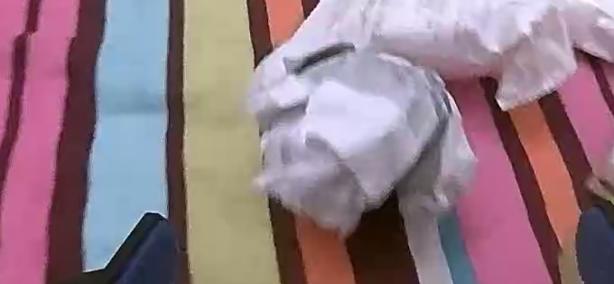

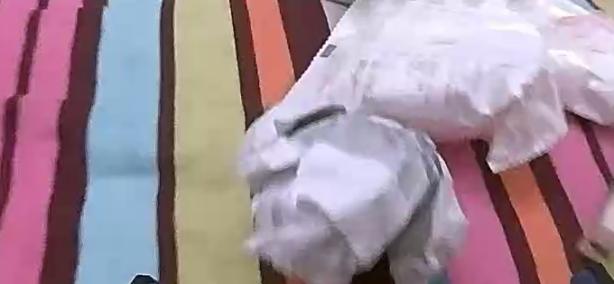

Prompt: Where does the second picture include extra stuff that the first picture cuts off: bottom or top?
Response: Top.

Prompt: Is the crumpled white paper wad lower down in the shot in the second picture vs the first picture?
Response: Yes.

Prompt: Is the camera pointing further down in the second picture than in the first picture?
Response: No.

